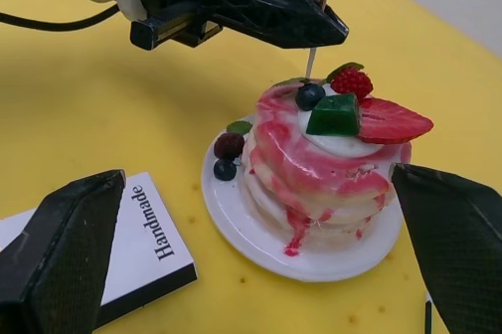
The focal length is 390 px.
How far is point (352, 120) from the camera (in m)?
0.176
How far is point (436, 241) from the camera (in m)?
0.082
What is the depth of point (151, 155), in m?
0.256
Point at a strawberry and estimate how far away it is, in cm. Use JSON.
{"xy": [387, 121], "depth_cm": 17.8}
